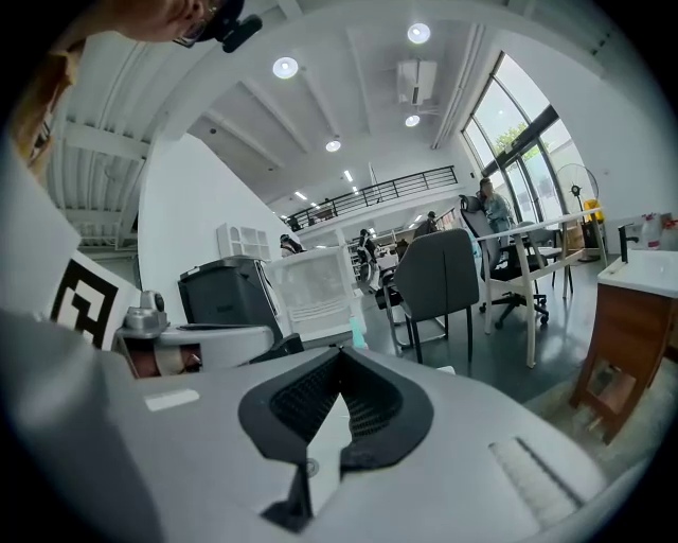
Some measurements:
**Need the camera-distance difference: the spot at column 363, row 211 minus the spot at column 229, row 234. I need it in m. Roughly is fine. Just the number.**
3.3

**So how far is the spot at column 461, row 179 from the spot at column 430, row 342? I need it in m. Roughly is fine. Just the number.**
5.6

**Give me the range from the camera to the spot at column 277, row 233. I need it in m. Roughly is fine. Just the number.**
3.7

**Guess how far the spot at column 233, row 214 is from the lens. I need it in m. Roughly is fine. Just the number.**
2.5

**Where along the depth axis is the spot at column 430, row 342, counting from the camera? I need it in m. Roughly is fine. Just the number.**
1.1

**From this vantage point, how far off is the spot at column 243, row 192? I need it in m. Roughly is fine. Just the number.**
2.8

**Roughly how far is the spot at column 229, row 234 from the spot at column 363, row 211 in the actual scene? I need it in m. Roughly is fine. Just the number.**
4.4

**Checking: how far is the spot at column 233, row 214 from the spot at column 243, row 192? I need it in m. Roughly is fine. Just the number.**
0.7

